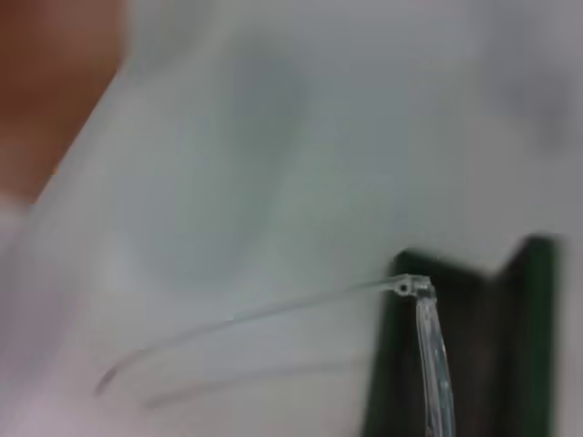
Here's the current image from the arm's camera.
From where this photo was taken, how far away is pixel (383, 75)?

~39.9 centimetres

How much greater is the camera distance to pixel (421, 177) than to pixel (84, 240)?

~6.3 centimetres

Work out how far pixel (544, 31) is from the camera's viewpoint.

~46.4 centimetres

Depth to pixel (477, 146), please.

~40.0 centimetres

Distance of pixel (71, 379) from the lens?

~28.1 centimetres

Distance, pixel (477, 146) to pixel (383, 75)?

~8.5 centimetres

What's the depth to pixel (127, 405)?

~28.3 centimetres

